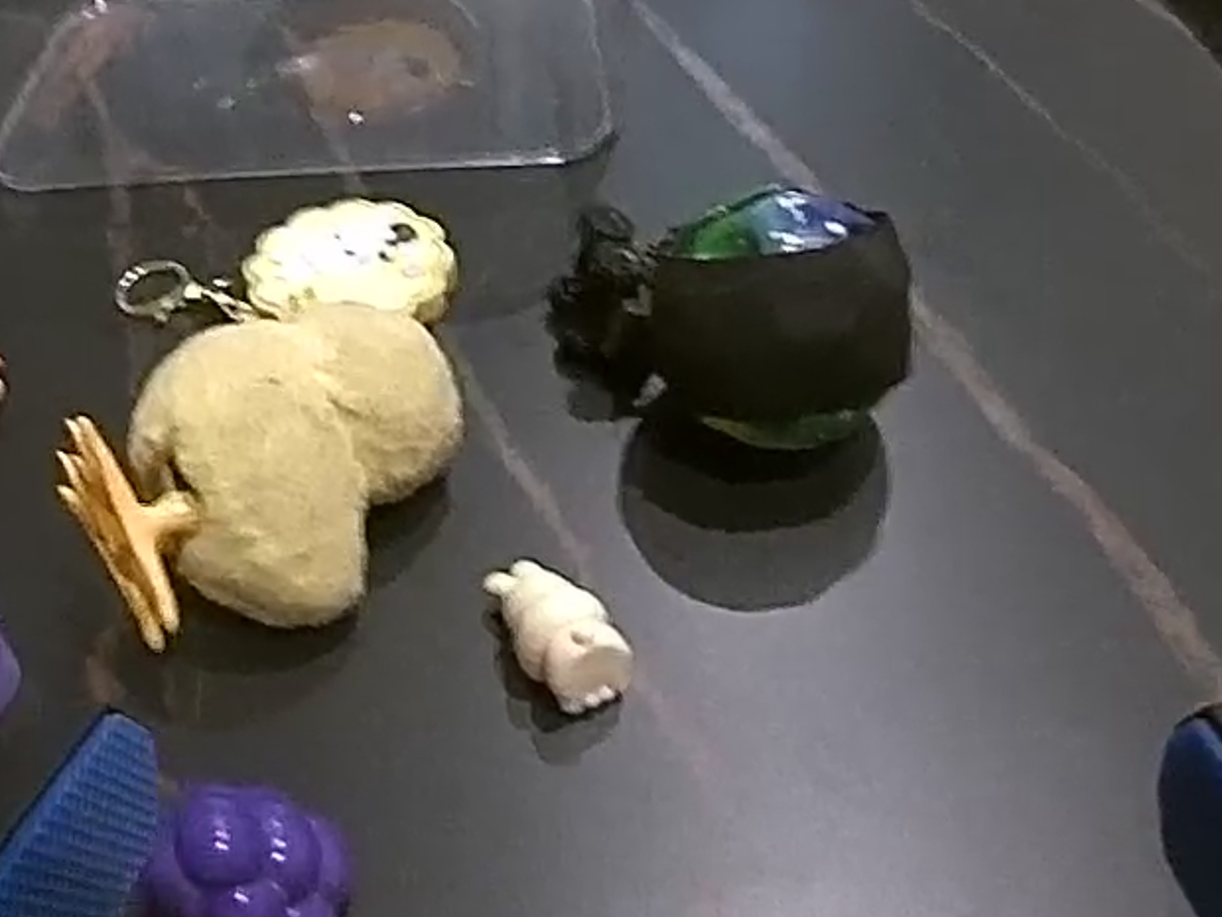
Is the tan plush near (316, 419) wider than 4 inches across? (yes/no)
no
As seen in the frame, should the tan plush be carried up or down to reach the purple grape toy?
down
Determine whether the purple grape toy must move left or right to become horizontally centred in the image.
right
